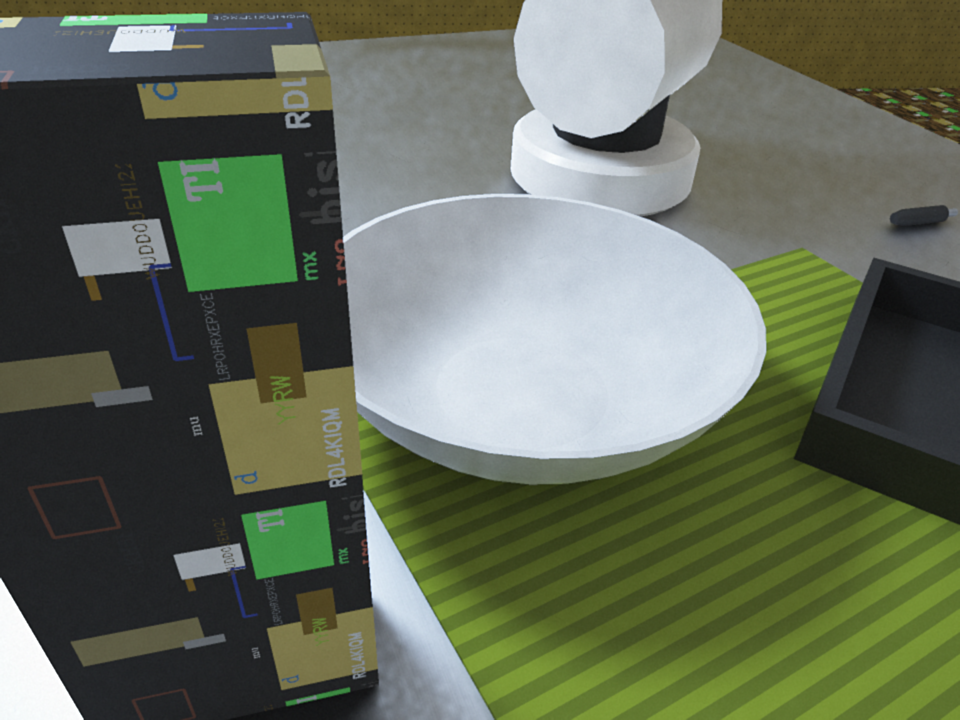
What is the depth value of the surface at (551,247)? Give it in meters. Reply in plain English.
Maybe 0.381 metres.
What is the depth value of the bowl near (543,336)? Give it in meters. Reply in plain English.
Maybe 0.368 metres.
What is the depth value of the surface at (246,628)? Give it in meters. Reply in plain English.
Maybe 0.196 metres.
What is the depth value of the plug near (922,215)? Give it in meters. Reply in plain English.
Maybe 0.489 metres.
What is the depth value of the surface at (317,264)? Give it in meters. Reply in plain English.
Maybe 0.136 metres.
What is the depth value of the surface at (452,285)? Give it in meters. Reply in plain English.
Maybe 0.373 metres.
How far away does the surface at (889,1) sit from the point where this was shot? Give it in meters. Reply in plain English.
Roughly 2.920 metres.
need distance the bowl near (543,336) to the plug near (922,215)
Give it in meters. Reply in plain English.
Straight line: 0.298 metres.
